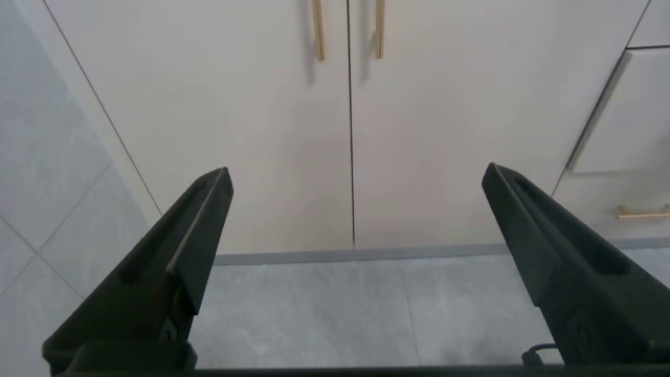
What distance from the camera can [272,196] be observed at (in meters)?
0.687

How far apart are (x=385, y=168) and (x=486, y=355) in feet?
1.500

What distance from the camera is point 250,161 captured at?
62.8 cm

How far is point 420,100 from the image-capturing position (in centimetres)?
55.0

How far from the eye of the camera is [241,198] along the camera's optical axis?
0.686 meters

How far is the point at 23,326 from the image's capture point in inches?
17.34

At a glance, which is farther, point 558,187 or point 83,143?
point 558,187

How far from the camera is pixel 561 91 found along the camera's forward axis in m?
0.543

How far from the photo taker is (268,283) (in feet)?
2.889

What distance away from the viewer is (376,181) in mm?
666

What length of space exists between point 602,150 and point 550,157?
0.091 meters

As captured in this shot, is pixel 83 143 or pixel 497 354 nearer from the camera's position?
pixel 83 143

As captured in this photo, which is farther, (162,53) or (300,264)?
(300,264)

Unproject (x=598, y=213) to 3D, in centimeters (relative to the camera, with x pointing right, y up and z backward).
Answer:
(59.6, -4.0, -74.5)

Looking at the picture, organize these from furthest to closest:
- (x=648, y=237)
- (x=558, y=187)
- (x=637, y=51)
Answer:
(x=648, y=237) → (x=558, y=187) → (x=637, y=51)

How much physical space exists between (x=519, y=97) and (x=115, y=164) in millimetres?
725

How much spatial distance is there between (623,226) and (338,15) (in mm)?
813

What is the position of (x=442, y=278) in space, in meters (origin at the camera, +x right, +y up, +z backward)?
(0.277, -0.211, -0.858)

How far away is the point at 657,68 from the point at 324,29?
0.509m

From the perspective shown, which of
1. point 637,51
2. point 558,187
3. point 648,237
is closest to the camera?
point 637,51

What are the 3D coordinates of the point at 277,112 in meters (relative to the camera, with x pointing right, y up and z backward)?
(-0.093, 0.137, -0.562)

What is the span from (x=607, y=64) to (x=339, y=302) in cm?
69.9

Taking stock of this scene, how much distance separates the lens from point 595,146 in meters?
0.597
